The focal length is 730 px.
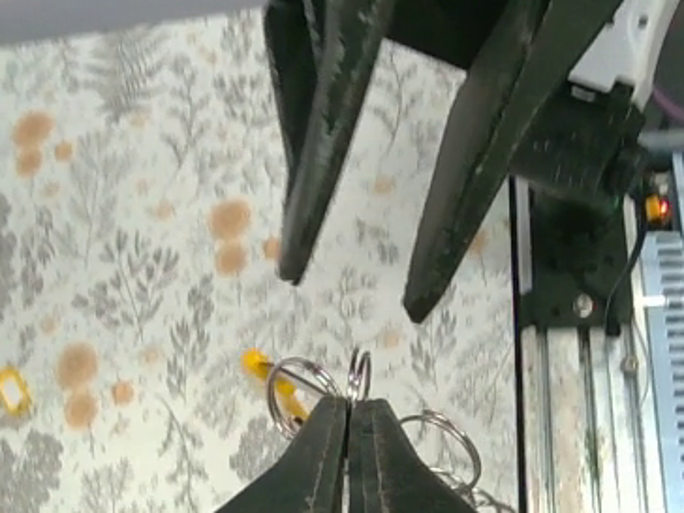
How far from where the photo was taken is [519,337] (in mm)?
544

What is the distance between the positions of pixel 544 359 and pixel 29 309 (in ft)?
1.49

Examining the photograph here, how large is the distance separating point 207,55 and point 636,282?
0.47m

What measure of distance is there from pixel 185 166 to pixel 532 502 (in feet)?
1.41

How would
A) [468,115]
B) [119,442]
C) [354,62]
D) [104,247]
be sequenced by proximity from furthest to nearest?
[104,247] → [119,442] → [468,115] → [354,62]

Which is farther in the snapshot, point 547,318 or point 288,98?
point 547,318

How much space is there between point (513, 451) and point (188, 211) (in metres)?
0.36

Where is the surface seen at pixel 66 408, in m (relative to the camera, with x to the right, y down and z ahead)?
(-0.230, 0.127, 0.606)

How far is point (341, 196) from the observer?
637mm

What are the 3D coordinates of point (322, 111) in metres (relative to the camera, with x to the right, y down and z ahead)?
(-0.003, -0.025, 0.131)

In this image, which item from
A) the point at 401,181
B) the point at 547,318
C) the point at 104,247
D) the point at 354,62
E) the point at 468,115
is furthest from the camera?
the point at 104,247

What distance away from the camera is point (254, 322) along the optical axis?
0.60 m

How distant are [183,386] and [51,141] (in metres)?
0.32

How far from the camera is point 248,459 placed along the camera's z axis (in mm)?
543

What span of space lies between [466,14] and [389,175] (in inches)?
18.07

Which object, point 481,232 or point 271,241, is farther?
point 271,241

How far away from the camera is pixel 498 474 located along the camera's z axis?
497 mm

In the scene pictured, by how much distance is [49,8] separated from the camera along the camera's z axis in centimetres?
84.9

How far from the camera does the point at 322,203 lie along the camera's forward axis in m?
0.14

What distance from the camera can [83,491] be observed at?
1.862 ft

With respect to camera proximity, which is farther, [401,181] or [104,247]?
[104,247]

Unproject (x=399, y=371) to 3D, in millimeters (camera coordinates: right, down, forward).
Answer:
(44, 87, 550)

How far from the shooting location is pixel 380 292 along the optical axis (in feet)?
1.92
